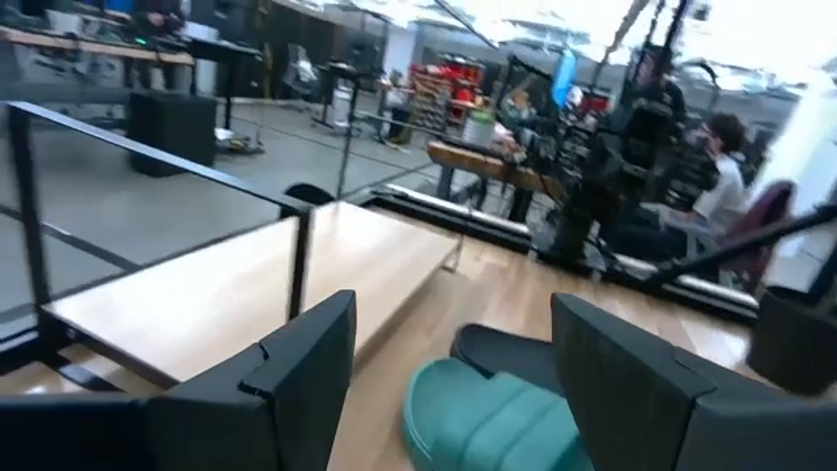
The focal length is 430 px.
* **the teal slide @ (492, 412) L/R of the jaws:** right
* **remaining stroke from the fingertips to the teal slide @ (492, 412):** 5.0 inches
